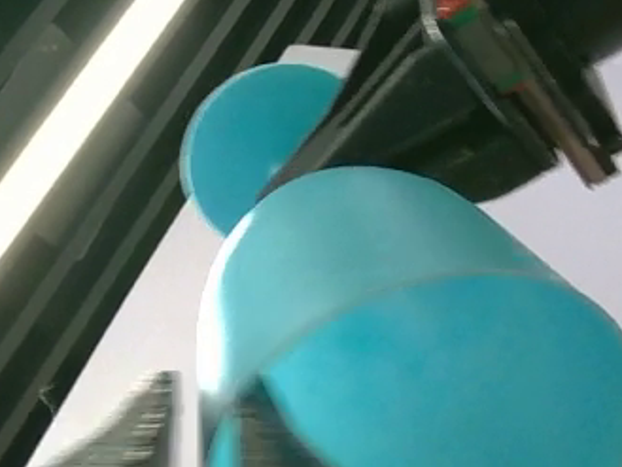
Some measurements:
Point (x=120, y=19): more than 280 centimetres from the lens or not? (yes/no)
no
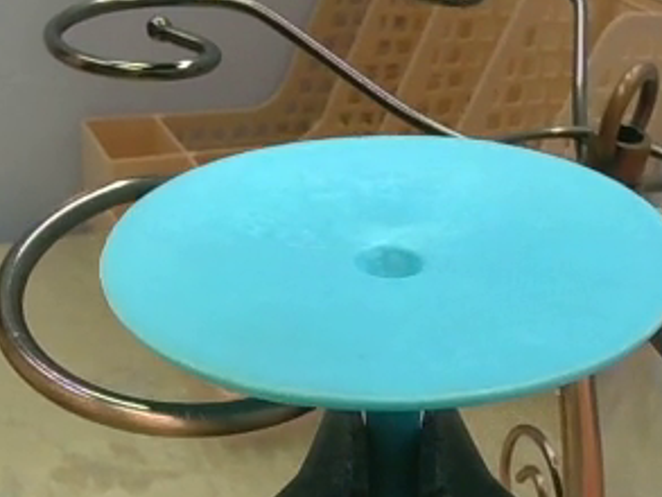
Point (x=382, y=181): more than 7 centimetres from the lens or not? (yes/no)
yes
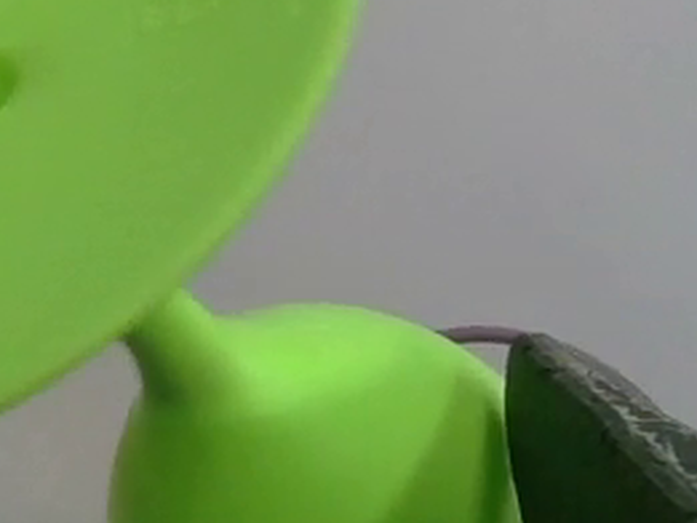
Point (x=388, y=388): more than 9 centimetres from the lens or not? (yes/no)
yes
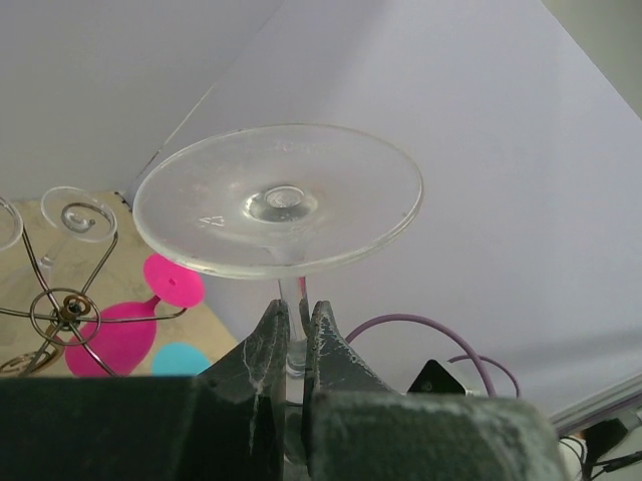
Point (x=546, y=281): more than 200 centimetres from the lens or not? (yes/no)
no
